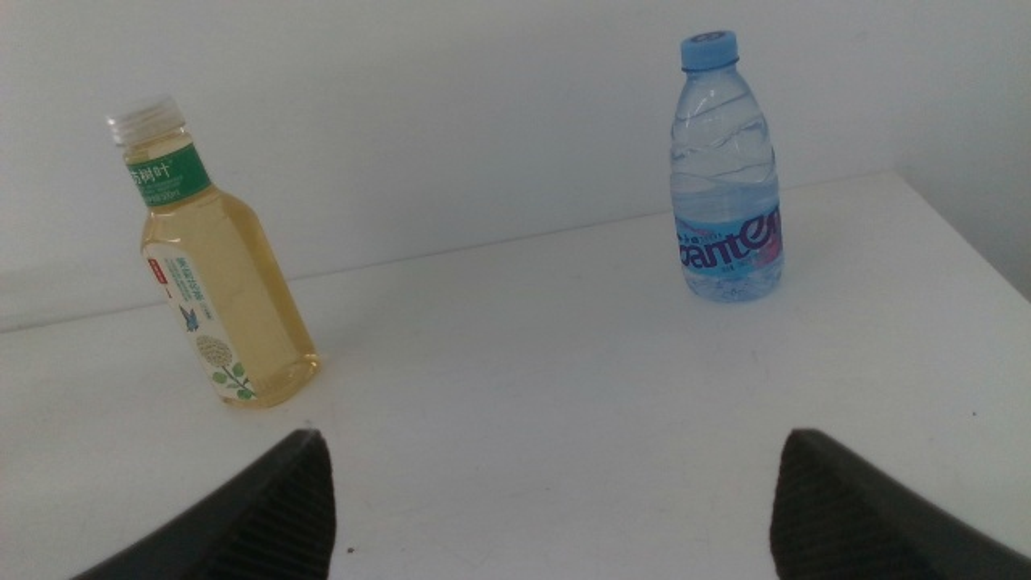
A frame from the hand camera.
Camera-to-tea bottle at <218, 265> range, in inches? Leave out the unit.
17.5

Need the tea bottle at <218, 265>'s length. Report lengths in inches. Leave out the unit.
7.9

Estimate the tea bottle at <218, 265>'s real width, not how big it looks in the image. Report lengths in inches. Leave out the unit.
2.8

